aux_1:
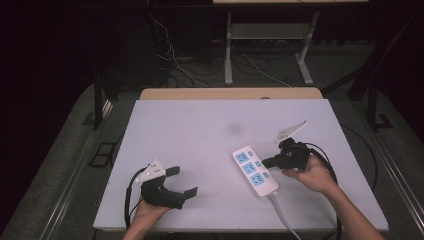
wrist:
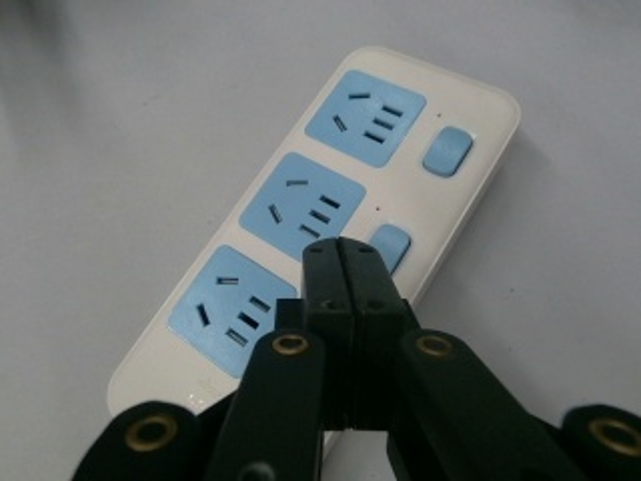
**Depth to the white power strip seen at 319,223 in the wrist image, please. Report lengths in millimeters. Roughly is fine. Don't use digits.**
one hundred forty-eight millimetres

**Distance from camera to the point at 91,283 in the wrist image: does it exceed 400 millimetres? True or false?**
false

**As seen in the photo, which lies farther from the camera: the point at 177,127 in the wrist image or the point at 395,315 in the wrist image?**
the point at 177,127 in the wrist image

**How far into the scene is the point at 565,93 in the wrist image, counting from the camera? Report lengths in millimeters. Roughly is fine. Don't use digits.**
one hundred eighty-six millimetres

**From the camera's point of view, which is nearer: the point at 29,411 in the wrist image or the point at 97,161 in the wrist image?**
the point at 29,411 in the wrist image

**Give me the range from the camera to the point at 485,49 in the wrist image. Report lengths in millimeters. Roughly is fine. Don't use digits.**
two hundred one millimetres

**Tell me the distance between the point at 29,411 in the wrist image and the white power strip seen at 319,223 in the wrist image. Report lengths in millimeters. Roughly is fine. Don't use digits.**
one hundred forty-two millimetres

